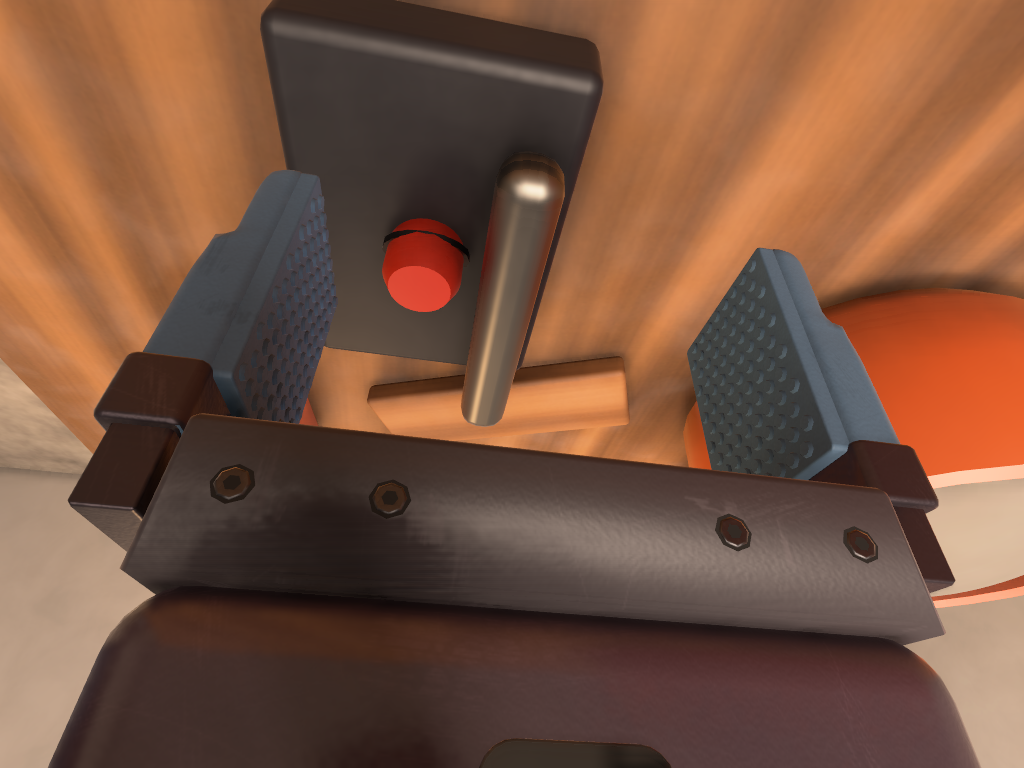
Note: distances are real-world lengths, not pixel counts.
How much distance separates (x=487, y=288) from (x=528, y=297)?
0.045 feet

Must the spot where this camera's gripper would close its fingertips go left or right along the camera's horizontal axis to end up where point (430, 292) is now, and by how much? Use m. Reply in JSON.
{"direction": "left", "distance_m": 0.031}

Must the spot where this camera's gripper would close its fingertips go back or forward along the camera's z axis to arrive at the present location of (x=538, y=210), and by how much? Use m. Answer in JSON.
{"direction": "forward", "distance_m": 0.019}

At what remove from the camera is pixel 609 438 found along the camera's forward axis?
337 mm

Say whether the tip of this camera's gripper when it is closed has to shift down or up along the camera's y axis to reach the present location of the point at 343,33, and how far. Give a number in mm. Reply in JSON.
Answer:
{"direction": "up", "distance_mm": 61}

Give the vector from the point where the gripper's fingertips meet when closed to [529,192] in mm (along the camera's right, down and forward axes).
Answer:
(0, -26, 15)

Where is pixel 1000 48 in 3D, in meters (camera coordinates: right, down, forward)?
(0.142, -0.097, 0.154)

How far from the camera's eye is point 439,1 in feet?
0.49

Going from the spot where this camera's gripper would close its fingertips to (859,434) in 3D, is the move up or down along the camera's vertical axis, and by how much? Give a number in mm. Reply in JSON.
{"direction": "down", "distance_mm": 34}

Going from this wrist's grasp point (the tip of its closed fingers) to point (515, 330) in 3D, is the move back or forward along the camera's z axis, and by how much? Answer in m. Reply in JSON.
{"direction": "forward", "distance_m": 0.059}

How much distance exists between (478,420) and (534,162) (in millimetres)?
120

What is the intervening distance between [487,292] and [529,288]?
0.56 inches

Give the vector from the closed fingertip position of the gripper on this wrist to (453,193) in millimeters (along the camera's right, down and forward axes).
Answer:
(-23, -34, 38)

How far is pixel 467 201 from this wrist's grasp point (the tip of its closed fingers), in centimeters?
5.5

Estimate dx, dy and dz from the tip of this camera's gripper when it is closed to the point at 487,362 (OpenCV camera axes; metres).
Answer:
(-0.014, 0.018, 0.074)

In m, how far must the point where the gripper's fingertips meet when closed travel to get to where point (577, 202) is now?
0.09

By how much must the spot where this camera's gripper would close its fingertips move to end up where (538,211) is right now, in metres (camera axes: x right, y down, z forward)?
(0.003, -0.022, 0.019)

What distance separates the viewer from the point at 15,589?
1.92 m

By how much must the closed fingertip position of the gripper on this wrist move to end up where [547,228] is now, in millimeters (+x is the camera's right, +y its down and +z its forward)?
(5, -19, 25)

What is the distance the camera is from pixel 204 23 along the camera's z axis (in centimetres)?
15.5
